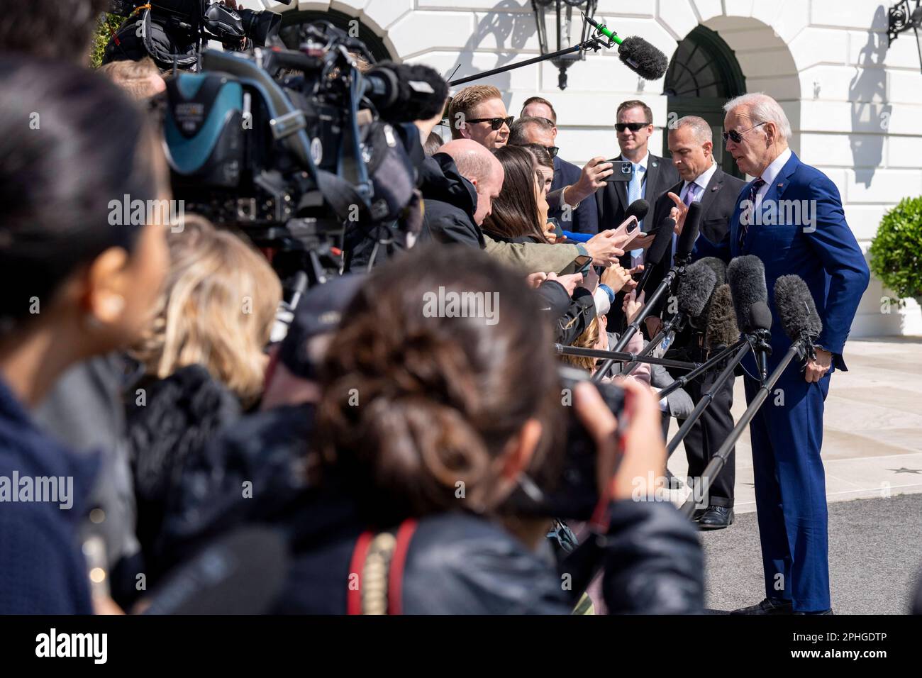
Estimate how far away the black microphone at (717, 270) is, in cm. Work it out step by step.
Edge pixels: (702, 258), (726, 281)
Physical size parallel to the image plane: about 14.2 cm
Apparent size = sqrt((726 - 702)^2 + (281 - 258)^2) = 33 px
Focal length: about 990 px
Depth = focal length * physical size / apparent size = 990 * 14.2 / 33 = 426.0 cm
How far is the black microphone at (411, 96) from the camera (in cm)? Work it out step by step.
Edge pixels: (365, 93), (448, 92)
Physical size parallel to the image plane: about 20.1 cm
Apparent size = sqrt((448 - 365)^2 + (93 - 92)^2) = 83 px
Depth = focal length * physical size / apparent size = 990 * 20.1 / 83 = 239.7 cm
